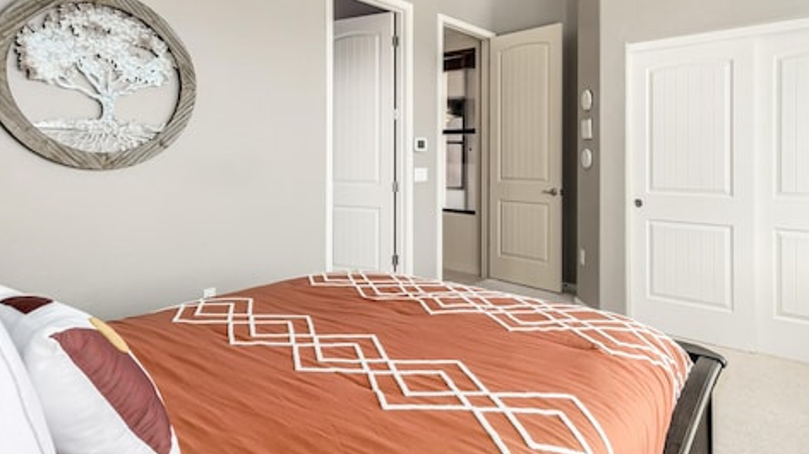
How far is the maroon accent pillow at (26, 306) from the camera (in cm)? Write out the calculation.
Edges: (0, 301), (53, 301)
Physical size ≈ 9.5 cm
Size in pixels = 53 − 0 = 53 px
Focal length ≈ 500 px
Distance = focal length × physical size ÷ size in pixels = 500 × 9.5 ÷ 53 = 89.6 cm
